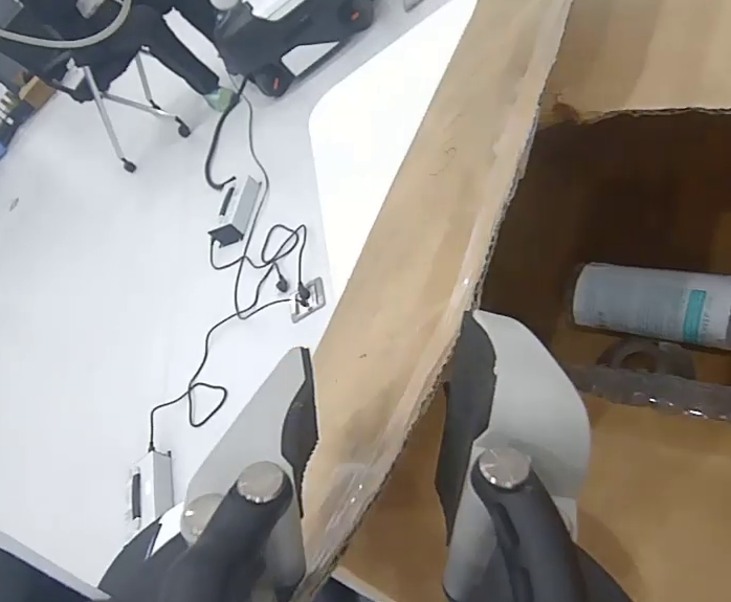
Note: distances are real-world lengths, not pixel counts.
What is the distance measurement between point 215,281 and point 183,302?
16.5 centimetres

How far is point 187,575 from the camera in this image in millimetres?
68

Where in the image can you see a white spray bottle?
(665, 308)

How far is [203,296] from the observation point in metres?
1.972

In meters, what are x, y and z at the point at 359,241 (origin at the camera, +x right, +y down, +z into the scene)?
(-0.011, -0.055, 0.510)

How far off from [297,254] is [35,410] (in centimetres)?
148.5

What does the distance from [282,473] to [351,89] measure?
66.8 cm

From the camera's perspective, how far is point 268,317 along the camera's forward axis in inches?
65.02

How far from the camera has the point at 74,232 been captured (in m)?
2.864

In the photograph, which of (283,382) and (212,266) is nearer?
(283,382)

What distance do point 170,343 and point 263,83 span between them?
122.0 centimetres

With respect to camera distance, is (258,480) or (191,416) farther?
(191,416)

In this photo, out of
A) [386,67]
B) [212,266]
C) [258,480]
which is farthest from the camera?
[212,266]

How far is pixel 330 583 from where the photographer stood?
27.35 inches

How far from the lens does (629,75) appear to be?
0.198 meters

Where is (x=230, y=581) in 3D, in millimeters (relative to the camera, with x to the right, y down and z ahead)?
(-20, 40, 68)

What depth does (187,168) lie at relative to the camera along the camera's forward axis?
2.583 m

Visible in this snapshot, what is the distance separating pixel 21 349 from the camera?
255.3cm
